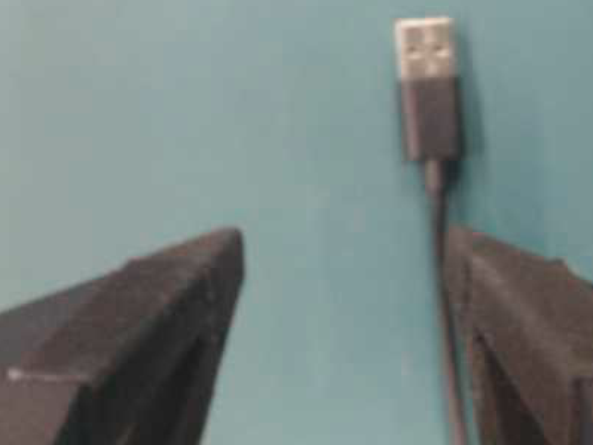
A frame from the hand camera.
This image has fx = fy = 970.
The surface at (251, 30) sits 183 mm from the camera.
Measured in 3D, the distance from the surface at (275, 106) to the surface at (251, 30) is 15 mm.
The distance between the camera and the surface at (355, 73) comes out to 183 mm.
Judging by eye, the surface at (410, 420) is 185 mm from the camera.
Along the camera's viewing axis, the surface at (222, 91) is 183 mm out.
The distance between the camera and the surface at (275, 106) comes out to 183 mm.
